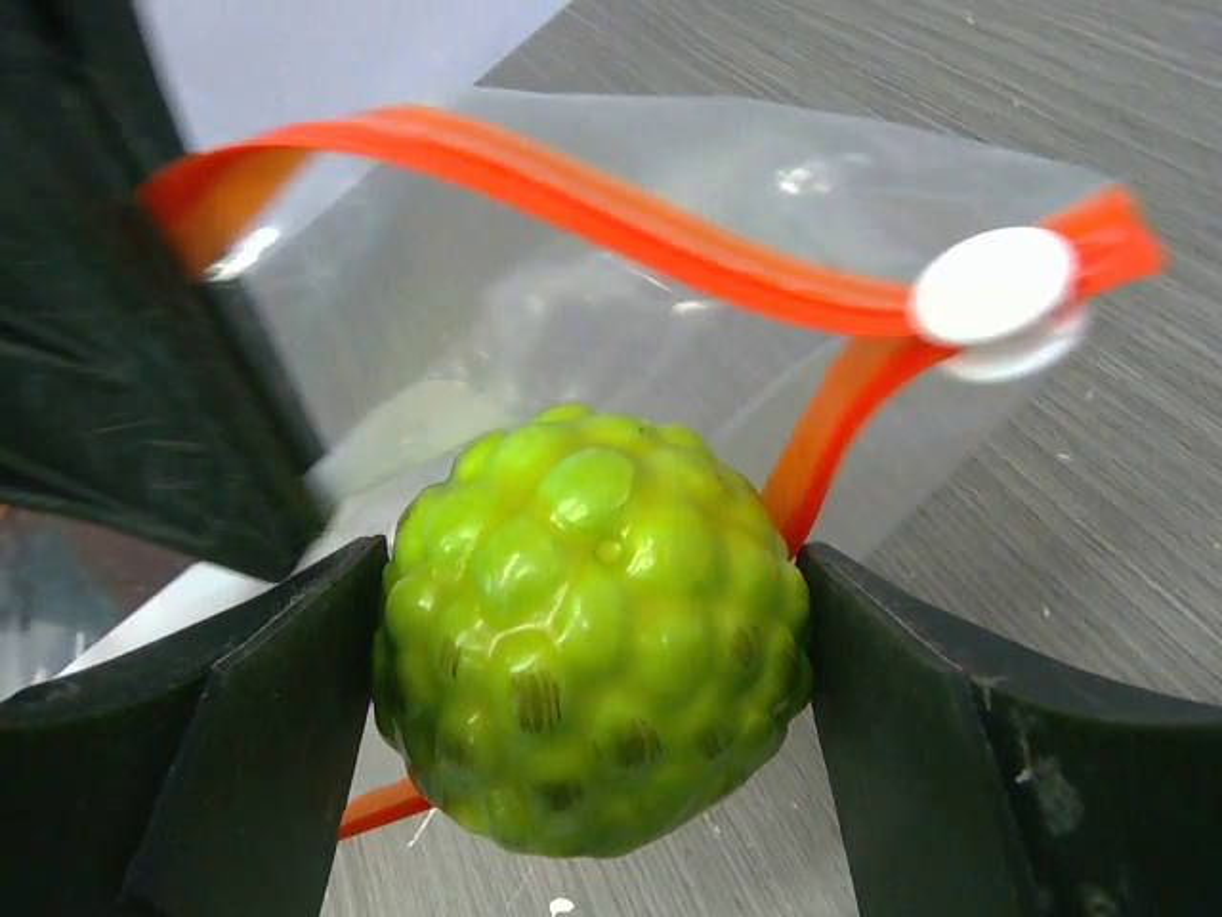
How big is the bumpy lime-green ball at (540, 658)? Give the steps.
True span ~ 6.7 cm
Opposite edges: (401, 751), (762, 510)
Span in pixels = sqrt((762 - 401)**2 + (751 - 510)**2) = 434 px
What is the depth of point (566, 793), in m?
0.102
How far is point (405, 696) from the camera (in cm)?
10.9
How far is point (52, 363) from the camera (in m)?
0.092
